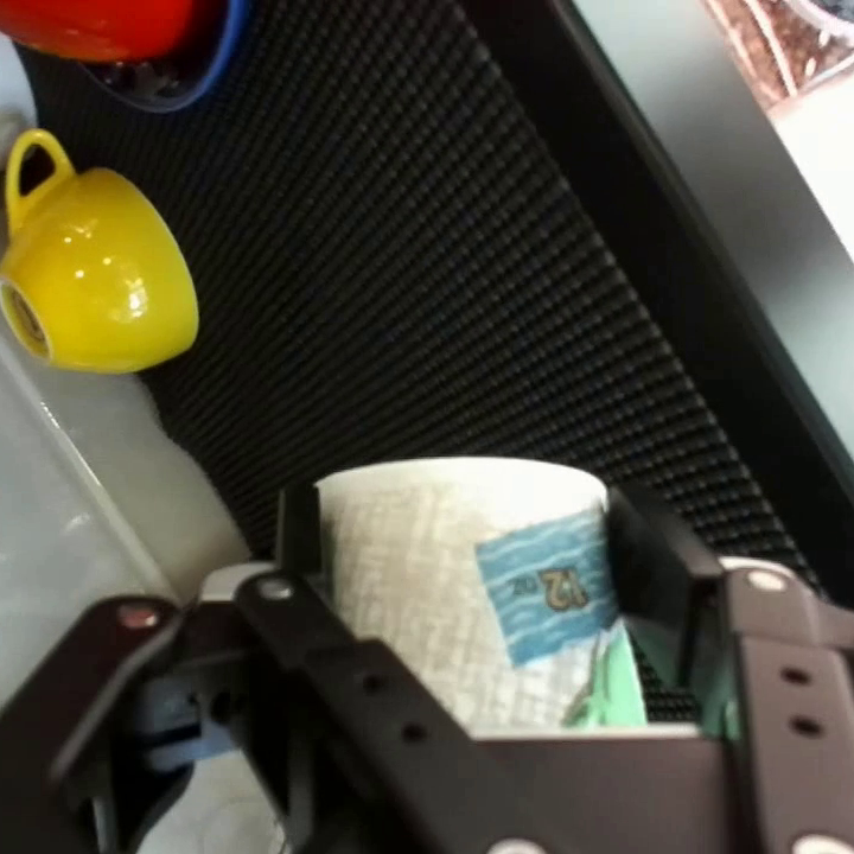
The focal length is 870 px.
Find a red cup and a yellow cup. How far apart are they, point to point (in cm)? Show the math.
Red cup: at (102, 33), depth ≈ 25.5 cm
Yellow cup: at (93, 276), depth ≈ 36.8 cm
Difference across the image ≈ 6.0 cm
Depth difference = 36.8 - 25.5 = 11.3 cm
Total distance = sqrt(difference across the image^2 + depth difference^2) = sqrt(6.0^2 + 11.3^2) = 12.8 cm
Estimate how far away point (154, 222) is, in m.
0.371
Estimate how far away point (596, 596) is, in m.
0.150
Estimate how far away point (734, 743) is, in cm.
8.8
